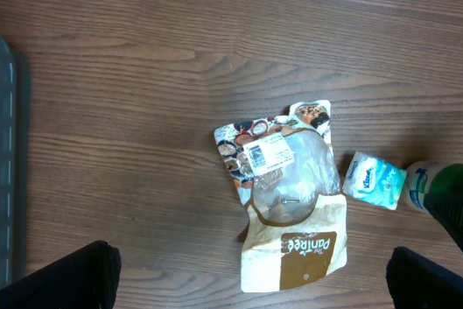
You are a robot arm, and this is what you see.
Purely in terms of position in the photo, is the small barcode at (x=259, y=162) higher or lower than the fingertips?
higher
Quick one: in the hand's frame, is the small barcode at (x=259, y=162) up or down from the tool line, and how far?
7.1 centimeters down
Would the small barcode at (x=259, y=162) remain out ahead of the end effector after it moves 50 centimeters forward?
no
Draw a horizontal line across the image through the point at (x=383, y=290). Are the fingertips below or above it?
above
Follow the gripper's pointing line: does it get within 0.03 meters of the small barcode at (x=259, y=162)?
no
